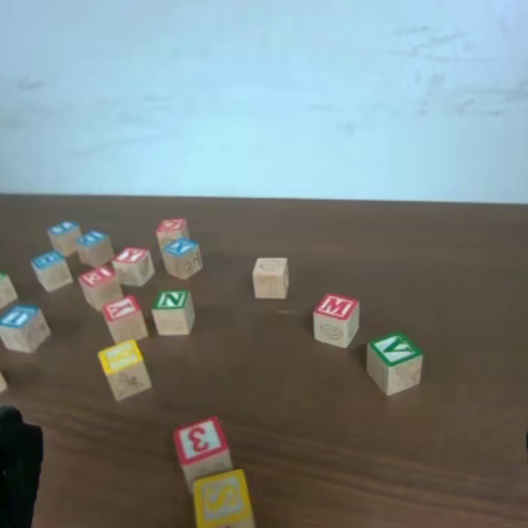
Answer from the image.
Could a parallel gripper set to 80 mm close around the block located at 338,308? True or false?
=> True.
